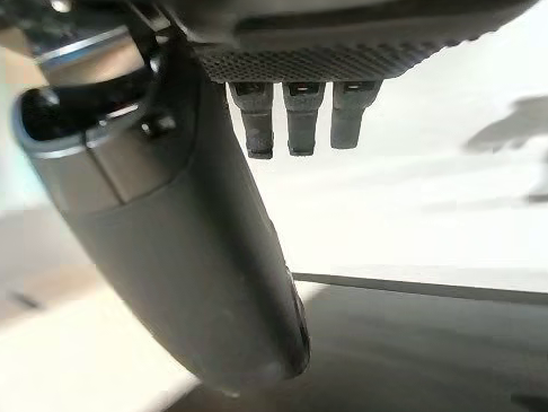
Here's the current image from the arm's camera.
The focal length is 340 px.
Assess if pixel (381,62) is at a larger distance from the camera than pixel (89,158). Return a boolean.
True
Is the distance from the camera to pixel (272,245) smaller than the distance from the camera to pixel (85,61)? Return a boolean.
False
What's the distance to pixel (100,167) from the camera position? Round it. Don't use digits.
Five centimetres
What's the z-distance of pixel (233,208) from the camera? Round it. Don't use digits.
Seven centimetres
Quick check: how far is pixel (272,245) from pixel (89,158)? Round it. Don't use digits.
Four centimetres
